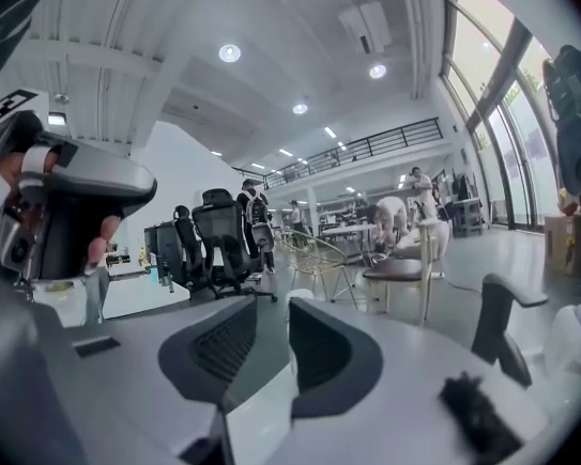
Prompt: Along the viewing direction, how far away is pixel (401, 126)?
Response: 4.27 m

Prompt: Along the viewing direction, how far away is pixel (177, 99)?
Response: 3.70 m

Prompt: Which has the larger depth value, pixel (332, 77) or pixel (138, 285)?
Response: pixel (332, 77)

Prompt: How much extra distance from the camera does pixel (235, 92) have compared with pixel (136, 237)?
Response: 2.36 m

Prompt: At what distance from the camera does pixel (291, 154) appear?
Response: 7.24 m

